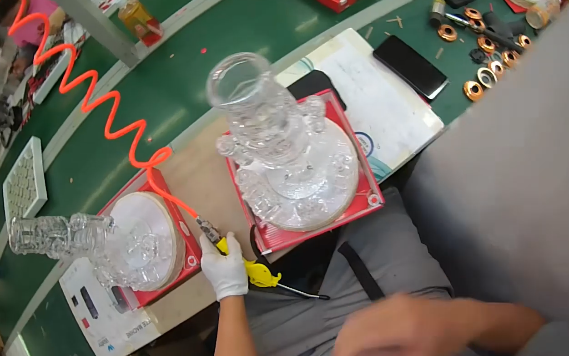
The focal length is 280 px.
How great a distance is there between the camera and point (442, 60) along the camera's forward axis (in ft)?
1.688

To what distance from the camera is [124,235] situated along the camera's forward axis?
0.523 metres

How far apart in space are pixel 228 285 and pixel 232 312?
52 mm

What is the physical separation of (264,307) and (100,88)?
769mm

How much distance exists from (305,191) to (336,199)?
55mm

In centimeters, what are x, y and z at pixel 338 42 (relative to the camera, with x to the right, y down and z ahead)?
(11.3, -29.8, 55.8)

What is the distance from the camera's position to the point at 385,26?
54.7 centimetres

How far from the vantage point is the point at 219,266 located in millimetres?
473

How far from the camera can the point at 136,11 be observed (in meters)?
0.544

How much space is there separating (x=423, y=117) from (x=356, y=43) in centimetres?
22.0

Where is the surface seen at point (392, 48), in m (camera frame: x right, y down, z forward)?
(0.232, -0.285, 0.536)

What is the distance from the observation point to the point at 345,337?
0.207m

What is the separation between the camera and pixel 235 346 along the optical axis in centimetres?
38.7

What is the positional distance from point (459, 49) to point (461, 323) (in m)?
0.600

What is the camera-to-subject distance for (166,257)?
0.503 metres

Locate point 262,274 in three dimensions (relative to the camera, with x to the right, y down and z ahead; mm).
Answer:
(-44, 176, 494)

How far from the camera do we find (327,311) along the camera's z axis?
45.8 cm

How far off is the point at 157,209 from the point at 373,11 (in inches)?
26.07
